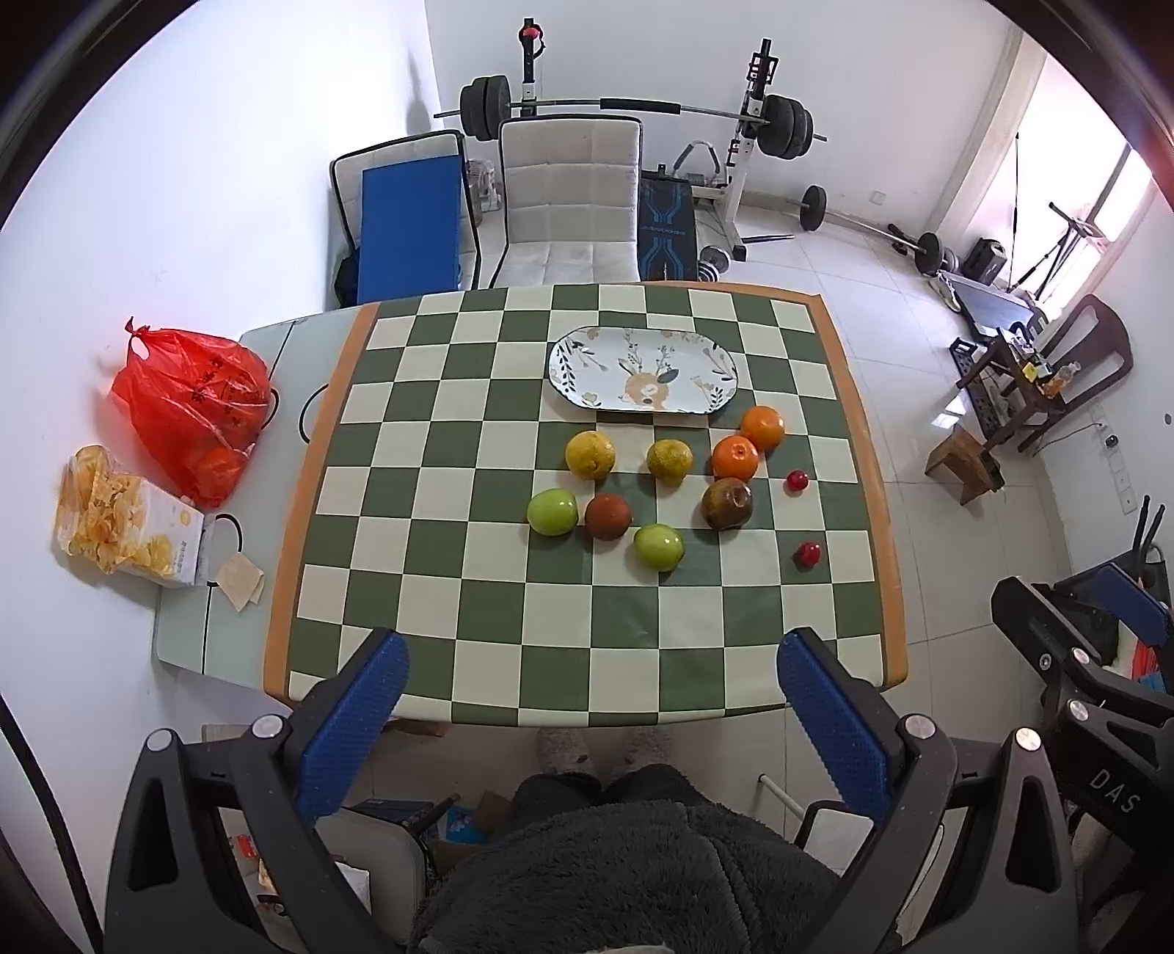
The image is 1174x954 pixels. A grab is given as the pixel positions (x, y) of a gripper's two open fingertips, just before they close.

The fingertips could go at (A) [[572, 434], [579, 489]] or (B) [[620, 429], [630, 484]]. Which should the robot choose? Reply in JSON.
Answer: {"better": "A", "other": "misses"}

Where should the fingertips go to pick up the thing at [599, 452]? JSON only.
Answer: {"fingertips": [[559, 459], [621, 461]]}

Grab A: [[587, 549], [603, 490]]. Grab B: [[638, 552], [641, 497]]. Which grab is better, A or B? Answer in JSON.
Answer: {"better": "A", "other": "slips"}

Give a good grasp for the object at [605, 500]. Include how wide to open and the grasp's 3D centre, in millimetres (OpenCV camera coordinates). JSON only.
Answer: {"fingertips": [[579, 510], [638, 515]], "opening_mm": 71, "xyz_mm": [22, 17, 548]}

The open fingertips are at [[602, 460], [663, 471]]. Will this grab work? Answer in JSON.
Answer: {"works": false, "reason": "finger_hits_object"}

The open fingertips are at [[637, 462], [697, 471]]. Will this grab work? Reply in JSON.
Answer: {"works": true}

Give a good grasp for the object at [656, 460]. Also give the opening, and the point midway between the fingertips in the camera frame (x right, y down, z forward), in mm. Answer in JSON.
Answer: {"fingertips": [[640, 456], [694, 476]], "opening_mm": 75, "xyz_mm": [98, -42, 568]}

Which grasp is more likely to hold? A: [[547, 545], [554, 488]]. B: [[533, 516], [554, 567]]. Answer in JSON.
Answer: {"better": "A", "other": "finger_hits_object"}

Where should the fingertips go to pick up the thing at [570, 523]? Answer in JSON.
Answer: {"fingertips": [[553, 550], [561, 485]]}

